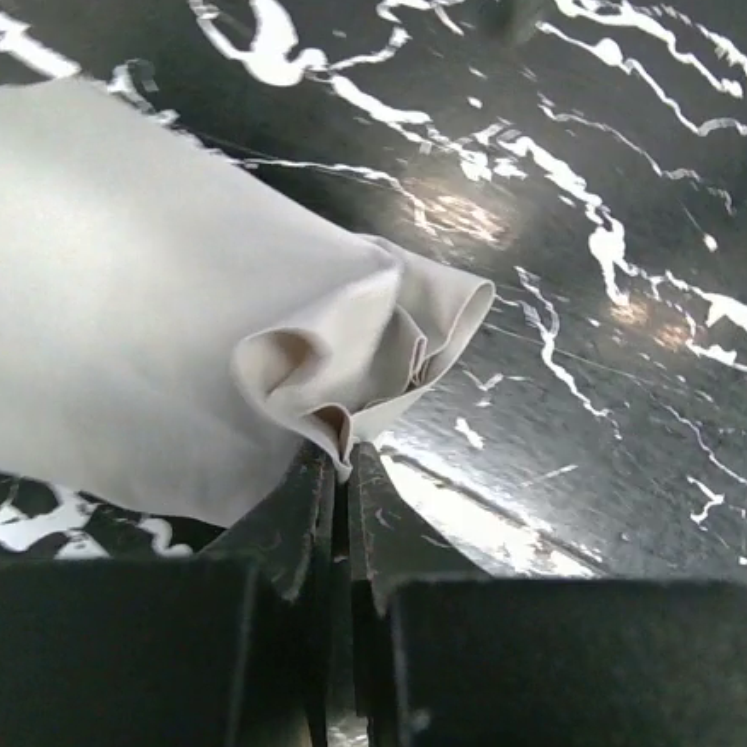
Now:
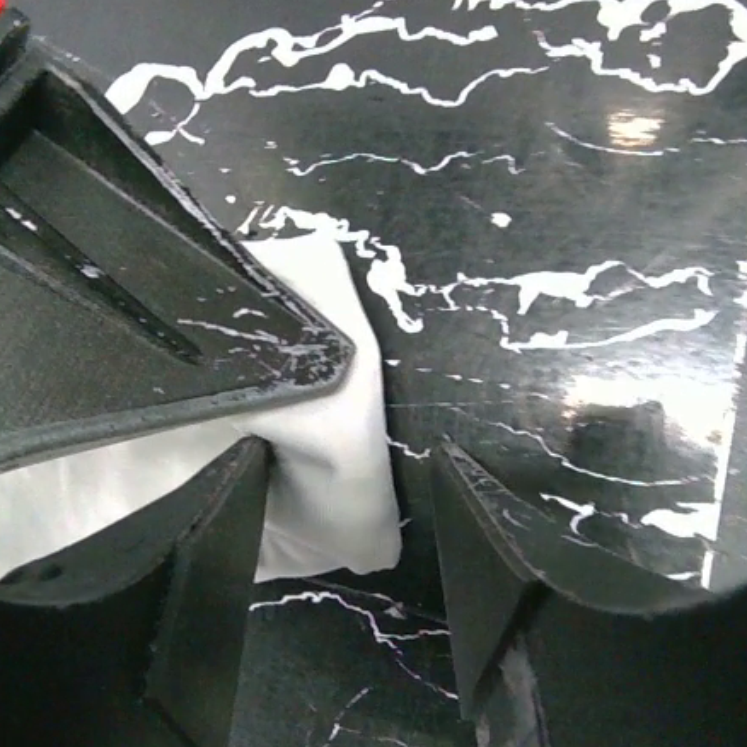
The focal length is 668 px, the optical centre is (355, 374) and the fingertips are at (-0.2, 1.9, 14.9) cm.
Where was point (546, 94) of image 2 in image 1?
out of view
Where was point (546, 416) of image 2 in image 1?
[706, 414]
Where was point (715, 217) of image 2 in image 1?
out of view
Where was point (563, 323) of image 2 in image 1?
[735, 345]
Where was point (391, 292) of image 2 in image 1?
[608, 261]
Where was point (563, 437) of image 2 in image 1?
[714, 435]
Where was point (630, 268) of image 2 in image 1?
out of view
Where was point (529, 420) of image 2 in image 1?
[692, 413]
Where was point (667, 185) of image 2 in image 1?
out of view
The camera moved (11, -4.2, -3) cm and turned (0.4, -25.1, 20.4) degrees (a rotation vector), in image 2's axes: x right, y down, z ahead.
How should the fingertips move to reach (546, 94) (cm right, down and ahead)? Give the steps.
Same point in image 1: out of view, so can't triangulate
Depth ~ 15.6 cm
Right of the camera = (x - centre x) * depth / focal length = (546 - 355) * 15.6 / 668 = 4.5 cm
Down from the camera = (y - centre y) * depth / focal length = (94 - 374) * 15.6 / 668 = -6.5 cm
From the fingertips = (right, down, depth) - fingertips = (4.5, -6.5, 15.6) - (-0.2, 1.9, 14.9) = (4.7, -8.4, 0.7) cm
If I closed now, would that point be between the fingertips? no
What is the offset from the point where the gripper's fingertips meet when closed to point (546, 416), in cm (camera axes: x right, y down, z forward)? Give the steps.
Same point in image 1: (706, 414)
Lens distortion: small
Corrected for the turn = (706, 414) rotated by (-0.4, 25.1, -20.4) degrees = (1215, 187)
Shift in x = 1215 - 546 = 669 px
Pixels from centre = 1215 - 355 = 860 px
Depth = (focal length * move right - pixels from centre * move ahead) / shift = (668 * 11 - 860 * (-3)) / 669 = (7348 - (-2580)) / 669 = 9928 / 669 = 14.8 cm
Right of the camera = (x - centre x) * depth / focal length = (546 - 355) * 14.8 / 668 = 4.2 cm
Down from the camera = (y - centre y) * depth / focal length = (416 - 374) * 14.8 / 668 = 0.9 cm
From the fingertips = (right, down, depth) - fingertips = (4.2, 0.9, 14.8) - (-0.2, 1.9, 14.9) = (4.4, -1.0, -0.1) cm
If I closed now, would that point be between the fingertips? maybe
